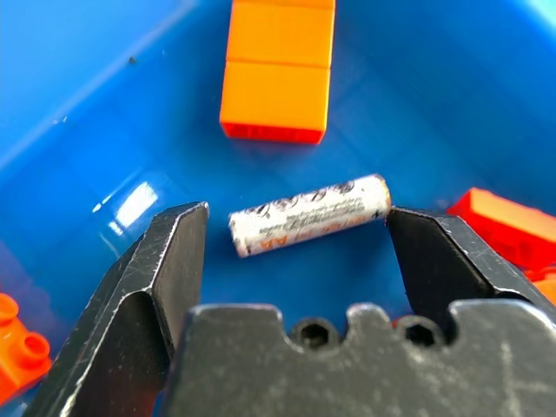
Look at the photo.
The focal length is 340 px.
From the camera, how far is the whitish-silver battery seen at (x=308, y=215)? 0.099m
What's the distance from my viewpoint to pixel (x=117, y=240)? 0.114m
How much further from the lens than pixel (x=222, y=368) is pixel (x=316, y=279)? 0.062m
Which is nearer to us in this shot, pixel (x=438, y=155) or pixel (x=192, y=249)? pixel (x=192, y=249)
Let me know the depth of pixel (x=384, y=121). 0.115m
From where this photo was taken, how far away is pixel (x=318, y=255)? 0.111m
